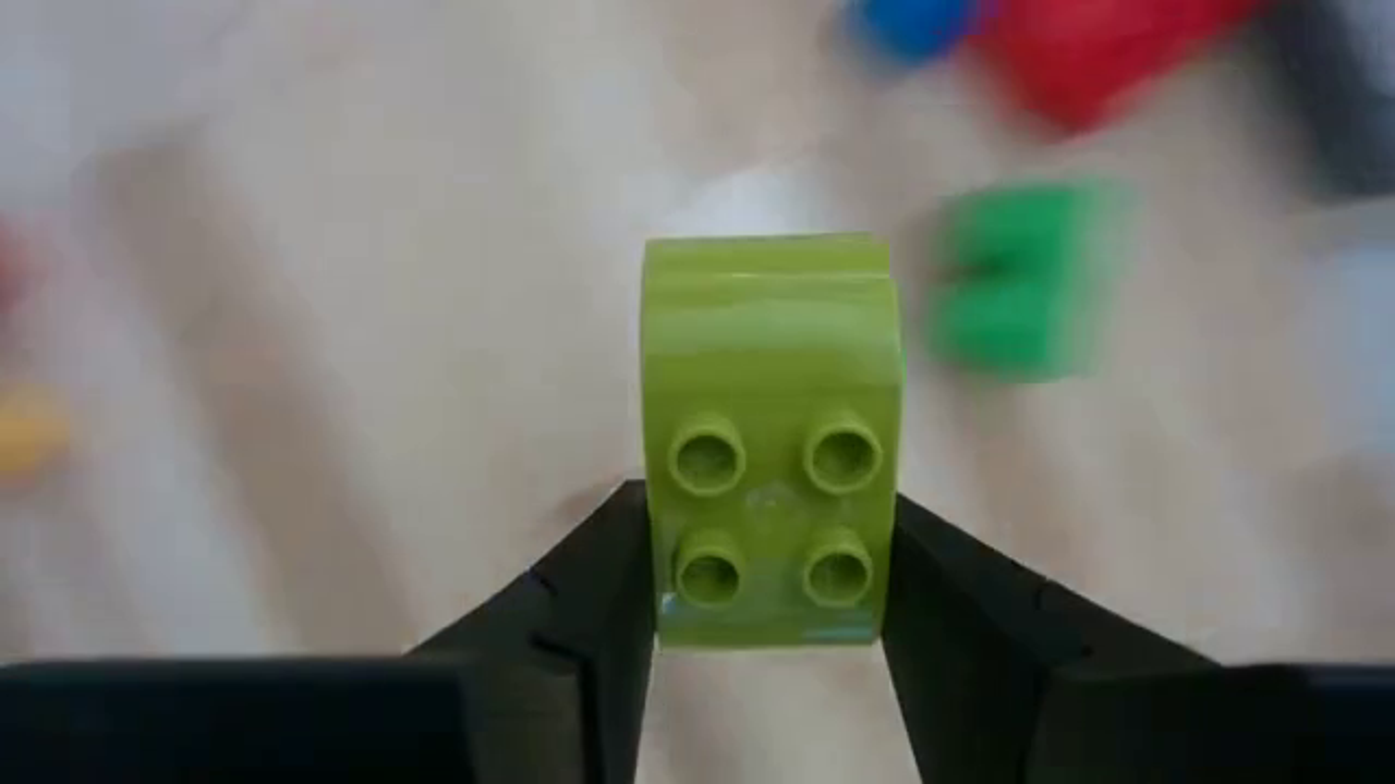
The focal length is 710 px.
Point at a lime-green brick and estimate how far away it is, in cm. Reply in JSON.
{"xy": [772, 373], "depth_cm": 8.0}
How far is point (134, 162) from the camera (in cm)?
21.1
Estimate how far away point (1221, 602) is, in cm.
26.6
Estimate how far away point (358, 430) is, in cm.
21.9
